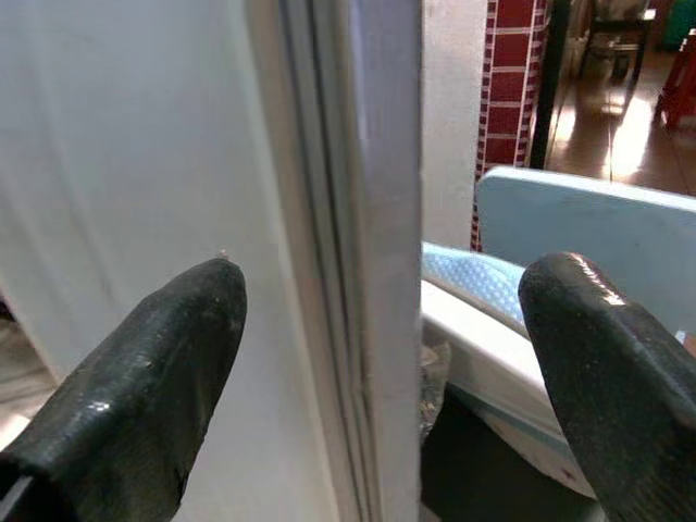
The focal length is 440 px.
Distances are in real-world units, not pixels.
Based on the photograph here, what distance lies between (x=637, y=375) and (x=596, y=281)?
0.023 meters

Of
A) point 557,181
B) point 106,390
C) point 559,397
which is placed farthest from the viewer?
point 557,181

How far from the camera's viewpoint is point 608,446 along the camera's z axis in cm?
7.0

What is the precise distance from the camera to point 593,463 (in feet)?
0.243

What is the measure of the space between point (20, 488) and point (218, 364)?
0.032 metres

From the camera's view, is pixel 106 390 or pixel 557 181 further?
pixel 557 181

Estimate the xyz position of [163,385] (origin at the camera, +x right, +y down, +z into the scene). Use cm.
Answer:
(-2.6, 1.8, 6.3)

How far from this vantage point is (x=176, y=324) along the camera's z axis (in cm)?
7.0

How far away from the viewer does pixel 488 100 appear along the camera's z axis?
695mm

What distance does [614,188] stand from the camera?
0.517 metres

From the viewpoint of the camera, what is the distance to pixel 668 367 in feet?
0.202

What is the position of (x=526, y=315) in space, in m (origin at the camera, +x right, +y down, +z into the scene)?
(0.039, 0.013, 0.097)

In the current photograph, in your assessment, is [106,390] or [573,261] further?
[573,261]

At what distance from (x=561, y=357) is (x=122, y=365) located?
75mm

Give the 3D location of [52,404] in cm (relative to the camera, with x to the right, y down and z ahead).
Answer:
(-4.0, 2.0, 6.1)

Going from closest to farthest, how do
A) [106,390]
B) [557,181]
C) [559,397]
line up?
[106,390]
[559,397]
[557,181]

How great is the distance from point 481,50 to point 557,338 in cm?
70.2

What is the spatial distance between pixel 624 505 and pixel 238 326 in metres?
0.073

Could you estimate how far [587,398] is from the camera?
0.075 meters

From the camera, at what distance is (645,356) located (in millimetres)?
64

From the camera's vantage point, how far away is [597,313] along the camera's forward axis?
7.5 cm

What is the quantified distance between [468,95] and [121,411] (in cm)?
75.9

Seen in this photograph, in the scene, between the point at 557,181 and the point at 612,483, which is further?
the point at 557,181
